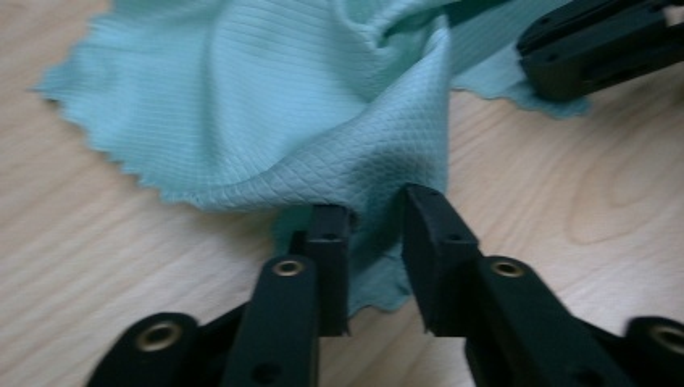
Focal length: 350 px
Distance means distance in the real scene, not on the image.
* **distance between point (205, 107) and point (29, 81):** 3.0 inches
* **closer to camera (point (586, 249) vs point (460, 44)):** point (586, 249)
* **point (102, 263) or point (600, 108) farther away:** point (600, 108)
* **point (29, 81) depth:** 5.5 inches
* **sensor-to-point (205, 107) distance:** 5.2 inches
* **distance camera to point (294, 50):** 5.1 inches
